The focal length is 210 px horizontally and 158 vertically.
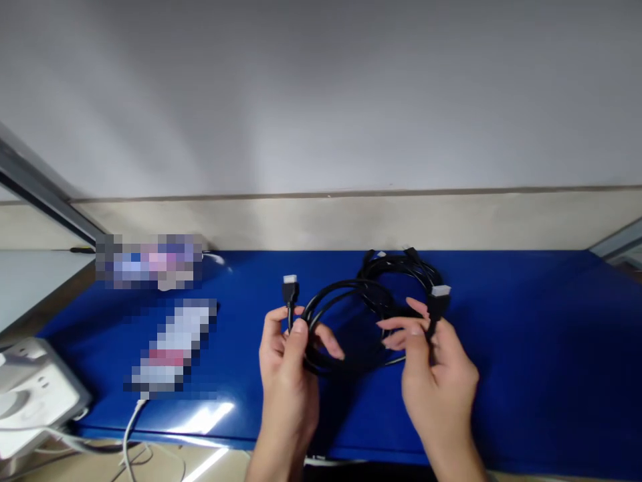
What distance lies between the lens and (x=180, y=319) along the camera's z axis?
0.34 metres

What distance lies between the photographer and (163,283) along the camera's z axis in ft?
1.31

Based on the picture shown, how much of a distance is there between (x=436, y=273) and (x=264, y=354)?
0.32 meters

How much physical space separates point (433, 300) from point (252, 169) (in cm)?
35.0

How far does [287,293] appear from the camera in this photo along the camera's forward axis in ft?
0.79

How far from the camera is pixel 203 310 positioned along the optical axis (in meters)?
0.36

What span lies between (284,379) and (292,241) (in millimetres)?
350

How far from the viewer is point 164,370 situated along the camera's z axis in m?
0.26

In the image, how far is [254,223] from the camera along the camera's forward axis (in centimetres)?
44.5

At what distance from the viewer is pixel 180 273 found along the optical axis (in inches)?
16.51

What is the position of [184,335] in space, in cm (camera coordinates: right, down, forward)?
(-23.6, 21.6, 33.9)

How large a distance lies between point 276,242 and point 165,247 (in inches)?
9.23

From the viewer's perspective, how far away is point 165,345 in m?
0.33

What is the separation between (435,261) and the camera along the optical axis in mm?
505

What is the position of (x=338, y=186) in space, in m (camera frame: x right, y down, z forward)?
(0.029, -0.129, 0.382)

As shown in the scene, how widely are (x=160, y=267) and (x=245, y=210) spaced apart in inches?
9.07

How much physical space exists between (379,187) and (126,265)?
1.665 ft

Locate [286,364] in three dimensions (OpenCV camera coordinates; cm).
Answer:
(-3.3, 15.2, 19.2)
